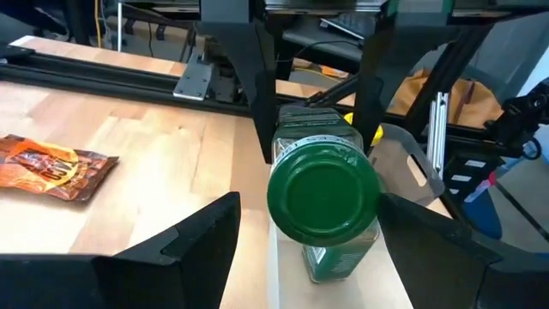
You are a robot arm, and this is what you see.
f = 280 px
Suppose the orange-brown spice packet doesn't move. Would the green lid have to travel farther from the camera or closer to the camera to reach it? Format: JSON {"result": "farther"}
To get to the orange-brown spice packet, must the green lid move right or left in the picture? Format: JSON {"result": "left"}
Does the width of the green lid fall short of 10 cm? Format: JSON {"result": true}
